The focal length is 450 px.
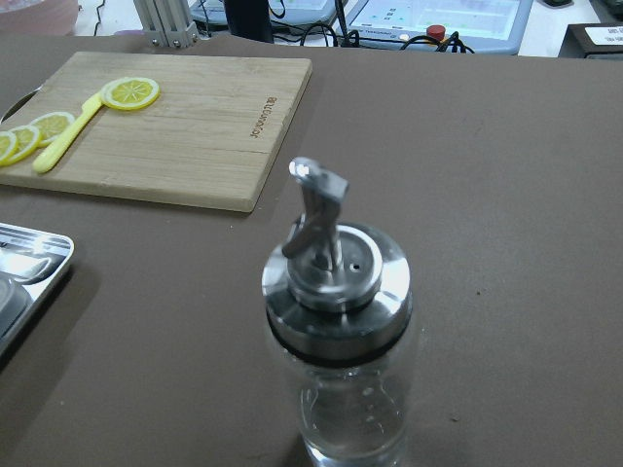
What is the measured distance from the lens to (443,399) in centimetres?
28.3

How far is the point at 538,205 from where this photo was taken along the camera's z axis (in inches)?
14.90

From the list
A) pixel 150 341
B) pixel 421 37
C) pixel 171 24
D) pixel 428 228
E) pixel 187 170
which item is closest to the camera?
pixel 150 341

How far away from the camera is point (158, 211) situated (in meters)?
0.417

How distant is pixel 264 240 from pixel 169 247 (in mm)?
82

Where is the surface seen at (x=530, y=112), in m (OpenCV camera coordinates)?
(0.222, -0.123, 0.460)

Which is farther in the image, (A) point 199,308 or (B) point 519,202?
(B) point 519,202

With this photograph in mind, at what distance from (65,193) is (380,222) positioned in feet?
1.017

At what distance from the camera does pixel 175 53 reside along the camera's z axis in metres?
0.600

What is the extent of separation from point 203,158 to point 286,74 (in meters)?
0.158

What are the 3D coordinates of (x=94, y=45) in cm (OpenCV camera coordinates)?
(-31.3, -26.9, 64.6)

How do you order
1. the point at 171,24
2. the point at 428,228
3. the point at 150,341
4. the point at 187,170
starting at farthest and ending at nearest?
1. the point at 171,24
2. the point at 187,170
3. the point at 428,228
4. the point at 150,341

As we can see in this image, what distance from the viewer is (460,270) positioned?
34.4cm

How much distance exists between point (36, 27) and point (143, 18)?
42.0 cm

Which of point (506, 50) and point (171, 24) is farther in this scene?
point (506, 50)

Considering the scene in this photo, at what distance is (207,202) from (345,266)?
0.283 m

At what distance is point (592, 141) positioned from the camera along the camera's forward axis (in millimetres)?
424

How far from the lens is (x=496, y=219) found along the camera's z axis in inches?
14.70

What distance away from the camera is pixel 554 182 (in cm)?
39.4

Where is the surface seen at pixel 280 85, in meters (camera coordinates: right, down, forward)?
(-0.036, -0.165, 0.506)

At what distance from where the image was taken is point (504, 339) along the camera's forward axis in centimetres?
30.5

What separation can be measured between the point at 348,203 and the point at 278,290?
0.256m

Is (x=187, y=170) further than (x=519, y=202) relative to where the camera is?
Yes
